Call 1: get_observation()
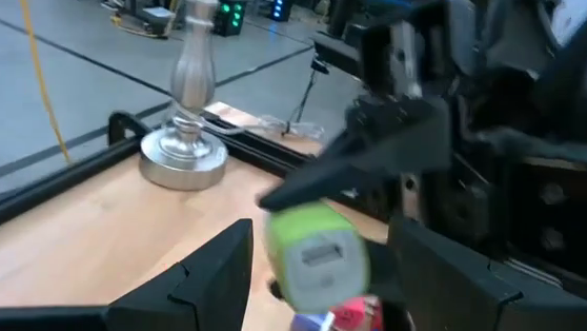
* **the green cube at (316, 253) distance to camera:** 10 cm
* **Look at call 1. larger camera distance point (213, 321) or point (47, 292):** point (47, 292)
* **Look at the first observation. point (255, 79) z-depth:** 333 cm
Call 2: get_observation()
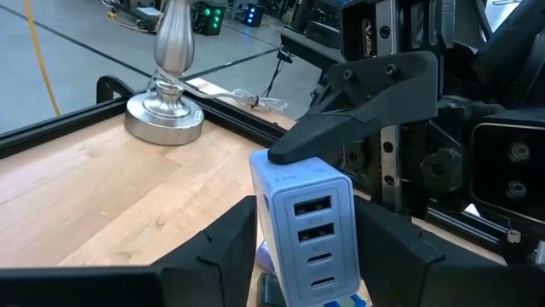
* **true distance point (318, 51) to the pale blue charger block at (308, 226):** 88 cm
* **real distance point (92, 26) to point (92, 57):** 97 cm
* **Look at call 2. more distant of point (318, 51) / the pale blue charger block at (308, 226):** point (318, 51)
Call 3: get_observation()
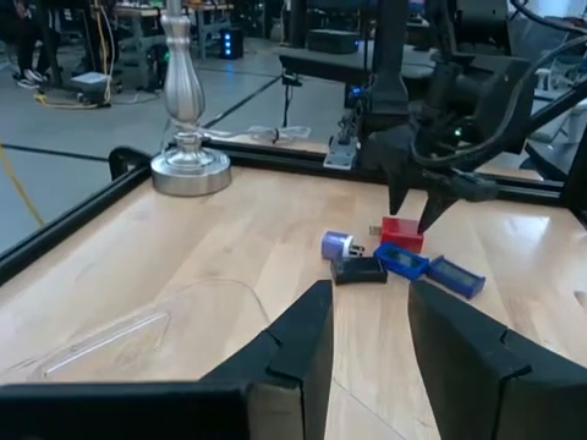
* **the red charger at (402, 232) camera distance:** 51 cm
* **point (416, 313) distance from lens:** 9 cm
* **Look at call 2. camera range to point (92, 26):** 312 cm
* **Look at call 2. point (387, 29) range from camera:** 14 cm
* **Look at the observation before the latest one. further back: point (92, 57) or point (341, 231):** point (92, 57)
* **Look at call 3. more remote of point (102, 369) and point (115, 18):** point (115, 18)
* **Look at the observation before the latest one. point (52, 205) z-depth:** 29 cm
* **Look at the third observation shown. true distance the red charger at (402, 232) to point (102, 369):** 36 cm
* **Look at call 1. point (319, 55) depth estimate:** 102 cm
